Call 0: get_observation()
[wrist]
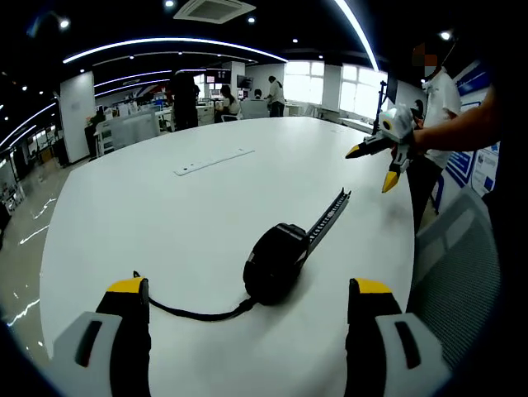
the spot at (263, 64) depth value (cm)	551.8
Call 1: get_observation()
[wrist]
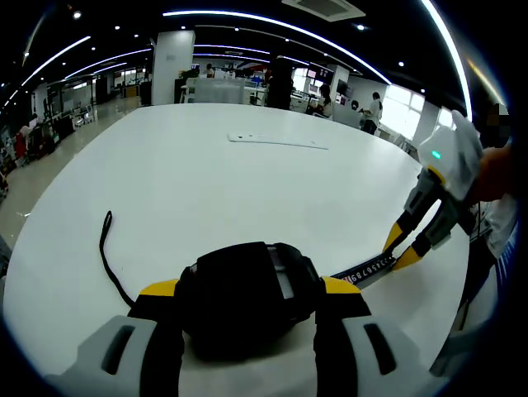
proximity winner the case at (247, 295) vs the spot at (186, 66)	case at (247, 295)
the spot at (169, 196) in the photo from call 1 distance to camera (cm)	21.6
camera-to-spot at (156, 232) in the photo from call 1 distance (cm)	17.0
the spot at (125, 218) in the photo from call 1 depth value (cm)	17.1
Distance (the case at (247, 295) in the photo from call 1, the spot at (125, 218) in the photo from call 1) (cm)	19.1
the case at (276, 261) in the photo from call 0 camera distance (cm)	15.4
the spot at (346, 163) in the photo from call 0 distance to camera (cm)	59.9
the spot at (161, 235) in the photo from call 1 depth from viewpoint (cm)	16.7
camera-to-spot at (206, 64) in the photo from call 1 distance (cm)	472.9
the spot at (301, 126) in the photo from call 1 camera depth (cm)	65.6
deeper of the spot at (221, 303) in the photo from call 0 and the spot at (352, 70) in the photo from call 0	spot at (352, 70) in the photo from call 0
